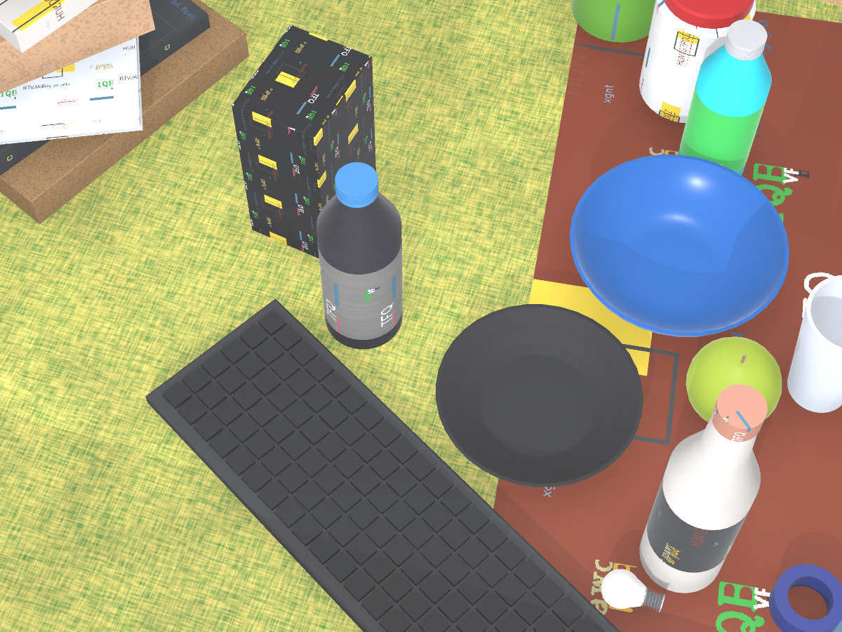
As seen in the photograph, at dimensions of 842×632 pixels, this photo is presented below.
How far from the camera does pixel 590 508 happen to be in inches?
42.42

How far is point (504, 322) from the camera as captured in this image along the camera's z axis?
1.138 m

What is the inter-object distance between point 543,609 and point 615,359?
21.1cm

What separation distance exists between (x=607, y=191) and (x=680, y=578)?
13.16 inches

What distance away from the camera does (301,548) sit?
1.045m

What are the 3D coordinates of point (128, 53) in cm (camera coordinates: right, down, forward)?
(-24.6, -22.1, 121.8)

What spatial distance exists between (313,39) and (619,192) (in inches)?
11.20

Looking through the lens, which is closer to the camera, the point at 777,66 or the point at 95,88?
the point at 95,88

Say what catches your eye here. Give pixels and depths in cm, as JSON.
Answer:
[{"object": "bowl", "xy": [679, 245], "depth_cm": 119.6}, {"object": "plate", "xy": [539, 395], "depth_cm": 112.2}]

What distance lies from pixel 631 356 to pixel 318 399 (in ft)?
0.820

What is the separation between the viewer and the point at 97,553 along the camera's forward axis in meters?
1.057

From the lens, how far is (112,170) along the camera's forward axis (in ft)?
4.062

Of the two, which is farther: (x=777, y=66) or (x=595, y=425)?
(x=777, y=66)

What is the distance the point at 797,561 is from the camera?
1057 mm

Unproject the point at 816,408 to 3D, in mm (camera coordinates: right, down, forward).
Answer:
(304, 71, 1114)

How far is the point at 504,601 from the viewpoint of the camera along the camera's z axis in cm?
102.5

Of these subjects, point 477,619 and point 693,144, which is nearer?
point 477,619

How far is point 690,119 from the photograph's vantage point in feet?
3.899
